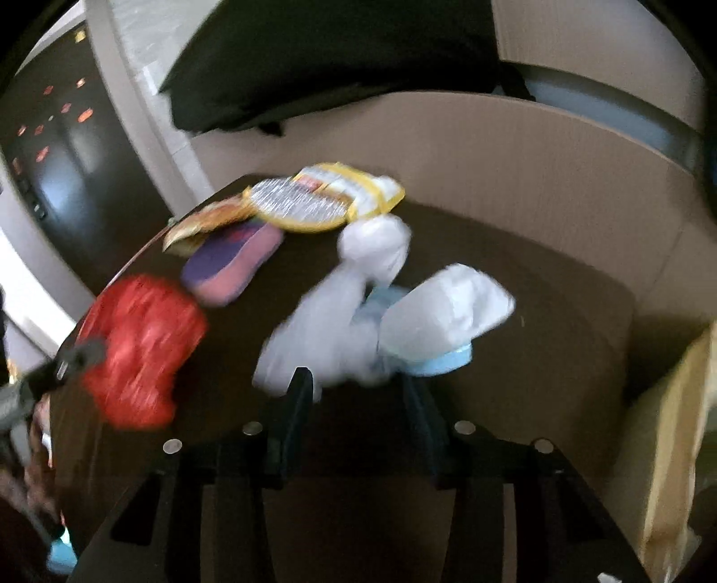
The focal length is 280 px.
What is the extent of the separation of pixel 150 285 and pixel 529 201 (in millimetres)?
277

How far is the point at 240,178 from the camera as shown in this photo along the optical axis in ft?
1.430

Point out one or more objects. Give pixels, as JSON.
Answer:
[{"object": "white tissue wad", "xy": [321, 329]}]

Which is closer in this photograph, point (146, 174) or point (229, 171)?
point (229, 171)

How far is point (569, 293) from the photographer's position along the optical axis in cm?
15.3

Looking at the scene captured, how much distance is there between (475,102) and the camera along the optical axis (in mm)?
146

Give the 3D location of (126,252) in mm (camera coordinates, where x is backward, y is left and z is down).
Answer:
(-1558, 1788, -400)

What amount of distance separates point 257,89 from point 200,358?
293 mm

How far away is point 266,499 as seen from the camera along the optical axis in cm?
11.5

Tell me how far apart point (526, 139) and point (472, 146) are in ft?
0.152

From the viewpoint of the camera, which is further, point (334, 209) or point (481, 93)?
point (334, 209)

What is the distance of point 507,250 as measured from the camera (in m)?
0.191

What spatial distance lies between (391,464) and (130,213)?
7.544 feet

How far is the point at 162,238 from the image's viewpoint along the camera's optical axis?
1.188ft

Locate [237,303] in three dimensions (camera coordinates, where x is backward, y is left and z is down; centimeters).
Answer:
(-21.6, 10.0, 0.0)

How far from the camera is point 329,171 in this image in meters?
0.241

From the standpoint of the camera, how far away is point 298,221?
0.720 feet

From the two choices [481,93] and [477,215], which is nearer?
[481,93]
